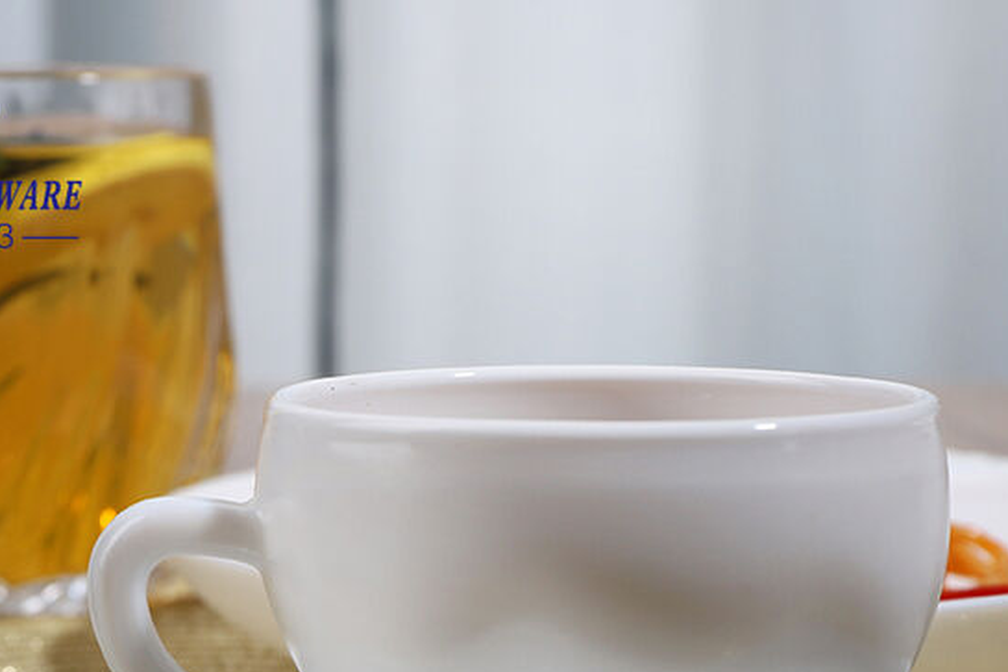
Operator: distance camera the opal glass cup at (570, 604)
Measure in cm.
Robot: 36.9 centimeters or so.
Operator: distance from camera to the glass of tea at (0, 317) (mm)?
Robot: The depth is 621 millimeters.
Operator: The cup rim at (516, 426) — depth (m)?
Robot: 0.366 meters or so.
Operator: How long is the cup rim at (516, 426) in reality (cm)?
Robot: That's around 8.4 centimeters.
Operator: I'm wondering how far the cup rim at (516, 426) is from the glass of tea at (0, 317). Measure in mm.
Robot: roughly 278 millimeters
